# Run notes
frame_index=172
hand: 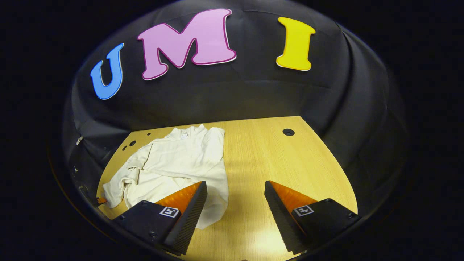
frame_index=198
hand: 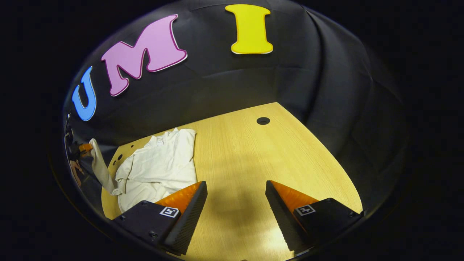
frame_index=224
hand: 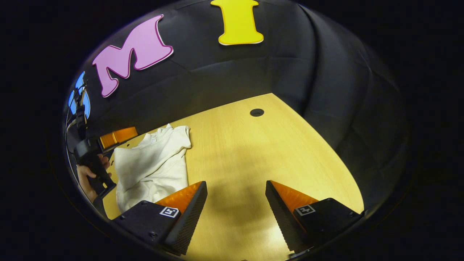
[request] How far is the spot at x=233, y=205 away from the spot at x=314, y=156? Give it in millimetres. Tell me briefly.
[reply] It's about 250 millimetres.
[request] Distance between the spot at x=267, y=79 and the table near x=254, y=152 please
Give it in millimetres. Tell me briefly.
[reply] That's roughly 392 millimetres.
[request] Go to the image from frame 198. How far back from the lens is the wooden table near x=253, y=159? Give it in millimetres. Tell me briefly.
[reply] 333 millimetres, roughly.
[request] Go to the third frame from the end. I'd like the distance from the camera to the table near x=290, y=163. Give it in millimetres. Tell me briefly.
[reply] Looks like 351 millimetres.
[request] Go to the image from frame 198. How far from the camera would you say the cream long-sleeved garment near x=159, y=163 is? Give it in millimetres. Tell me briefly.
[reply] The depth is 366 millimetres.
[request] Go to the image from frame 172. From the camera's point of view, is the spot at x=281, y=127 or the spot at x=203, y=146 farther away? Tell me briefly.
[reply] That would be the spot at x=281, y=127.
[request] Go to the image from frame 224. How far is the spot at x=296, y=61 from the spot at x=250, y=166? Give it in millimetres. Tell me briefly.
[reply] Looks like 566 millimetres.
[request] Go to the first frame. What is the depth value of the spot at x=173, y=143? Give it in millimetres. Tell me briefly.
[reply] Somewhere near 481 millimetres.
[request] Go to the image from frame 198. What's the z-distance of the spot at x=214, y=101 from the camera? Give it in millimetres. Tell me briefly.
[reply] Maybe 493 millimetres.
